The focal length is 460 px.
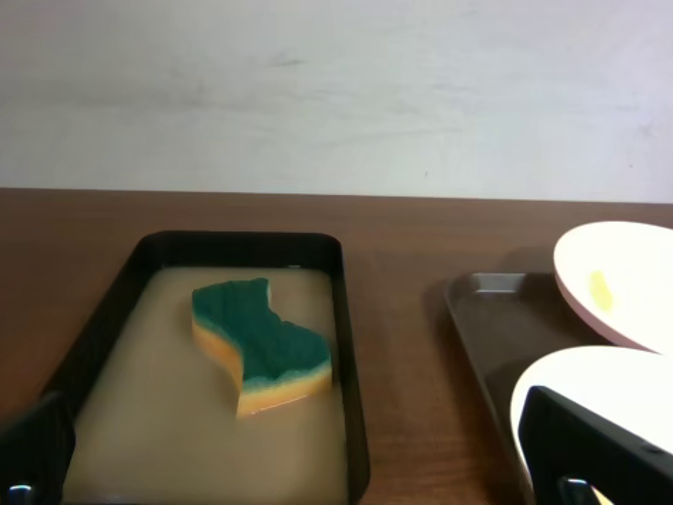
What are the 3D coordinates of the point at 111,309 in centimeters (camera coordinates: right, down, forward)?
(-18.3, 4.6, 35.5)

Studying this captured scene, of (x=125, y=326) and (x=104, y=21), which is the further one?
(x=104, y=21)

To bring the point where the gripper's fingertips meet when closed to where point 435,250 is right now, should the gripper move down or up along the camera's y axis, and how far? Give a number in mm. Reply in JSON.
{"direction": "up", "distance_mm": 36}

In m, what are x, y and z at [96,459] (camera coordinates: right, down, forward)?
(-0.139, 0.120, 0.251)

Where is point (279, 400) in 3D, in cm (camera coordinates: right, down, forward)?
(-3.8, 9.8, 29.8)

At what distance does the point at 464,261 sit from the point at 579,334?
0.130 m

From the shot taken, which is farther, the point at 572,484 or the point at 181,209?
the point at 181,209

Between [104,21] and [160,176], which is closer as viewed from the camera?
[104,21]

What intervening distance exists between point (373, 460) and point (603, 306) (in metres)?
0.259

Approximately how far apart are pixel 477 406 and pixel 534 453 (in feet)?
0.782

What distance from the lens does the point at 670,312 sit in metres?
0.415

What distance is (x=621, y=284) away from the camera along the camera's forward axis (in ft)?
1.439

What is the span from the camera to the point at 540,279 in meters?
0.441

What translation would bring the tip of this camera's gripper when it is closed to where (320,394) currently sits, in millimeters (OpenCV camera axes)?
(-3, 64, 218)

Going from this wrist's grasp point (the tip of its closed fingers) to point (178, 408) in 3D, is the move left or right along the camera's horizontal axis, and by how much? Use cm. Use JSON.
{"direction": "left", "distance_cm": 9.4}

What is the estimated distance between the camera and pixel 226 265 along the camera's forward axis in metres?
0.439

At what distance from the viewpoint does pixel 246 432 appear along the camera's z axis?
0.277 m

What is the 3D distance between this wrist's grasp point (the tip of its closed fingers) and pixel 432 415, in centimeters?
23.5

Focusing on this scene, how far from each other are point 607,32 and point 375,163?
0.987 ft

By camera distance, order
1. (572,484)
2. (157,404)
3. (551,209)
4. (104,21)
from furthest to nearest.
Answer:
(551,209)
(104,21)
(157,404)
(572,484)

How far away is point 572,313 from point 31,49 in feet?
2.186

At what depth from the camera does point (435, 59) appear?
0.551 metres

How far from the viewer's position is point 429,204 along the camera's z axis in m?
0.607

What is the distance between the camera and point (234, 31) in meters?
0.526

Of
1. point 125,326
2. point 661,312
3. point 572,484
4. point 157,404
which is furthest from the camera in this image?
point 661,312

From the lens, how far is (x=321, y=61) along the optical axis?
0.546 meters
